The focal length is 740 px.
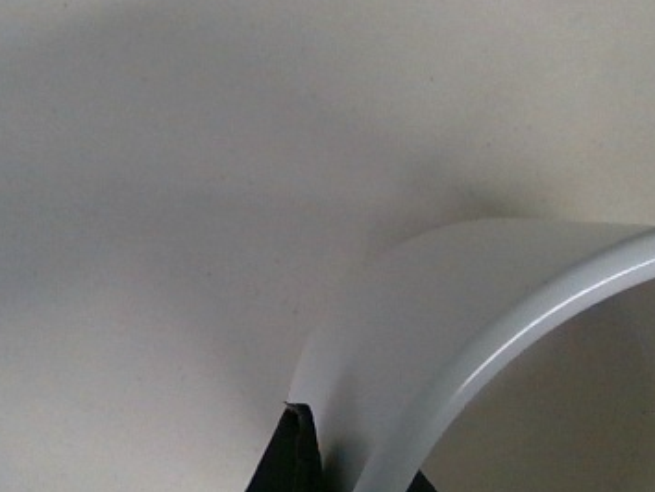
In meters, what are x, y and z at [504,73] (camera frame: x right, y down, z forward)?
(0.041, -0.040, 0.178)

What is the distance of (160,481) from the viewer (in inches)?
6.46

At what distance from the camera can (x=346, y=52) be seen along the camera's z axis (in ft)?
0.57

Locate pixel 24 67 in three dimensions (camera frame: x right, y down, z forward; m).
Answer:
(-0.070, -0.041, 0.166)

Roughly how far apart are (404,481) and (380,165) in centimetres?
10.9

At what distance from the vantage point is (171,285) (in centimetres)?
16.7

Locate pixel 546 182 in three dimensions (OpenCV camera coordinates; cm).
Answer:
(5.0, -1.5, 17.7)

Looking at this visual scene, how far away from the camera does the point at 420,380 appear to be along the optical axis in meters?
0.07

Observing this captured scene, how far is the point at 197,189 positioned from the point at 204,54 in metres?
0.03

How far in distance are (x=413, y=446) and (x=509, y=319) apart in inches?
0.60

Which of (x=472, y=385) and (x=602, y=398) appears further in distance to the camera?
(x=602, y=398)

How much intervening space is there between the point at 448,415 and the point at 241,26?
125 millimetres

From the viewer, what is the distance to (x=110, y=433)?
0.536ft

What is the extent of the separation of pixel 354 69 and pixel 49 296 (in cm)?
8.8

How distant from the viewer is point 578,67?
18.0 cm

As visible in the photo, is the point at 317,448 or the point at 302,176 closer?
the point at 317,448

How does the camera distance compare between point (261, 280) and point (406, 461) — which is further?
point (261, 280)

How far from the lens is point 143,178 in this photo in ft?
0.55

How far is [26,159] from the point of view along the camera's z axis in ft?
0.54

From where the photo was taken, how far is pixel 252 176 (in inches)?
6.71
